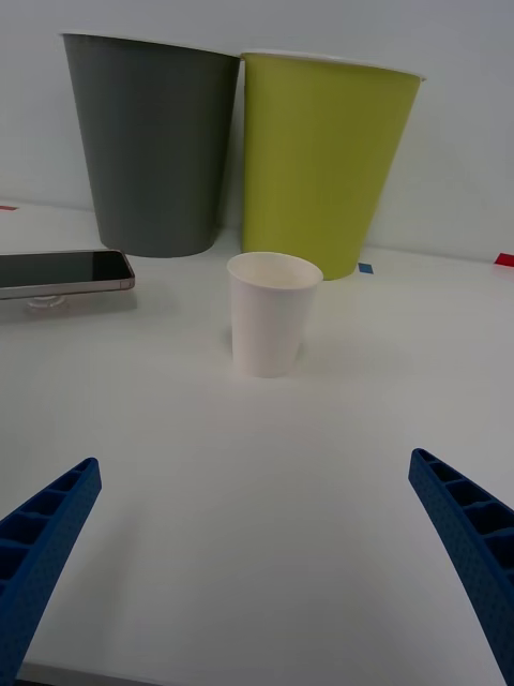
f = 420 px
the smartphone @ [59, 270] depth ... 378 millimetres.
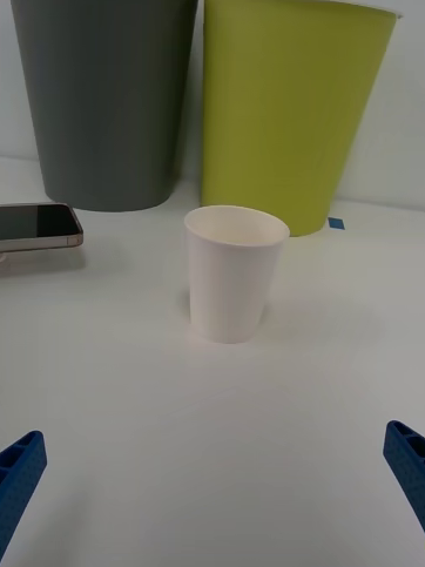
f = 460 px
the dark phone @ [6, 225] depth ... 384 millimetres.
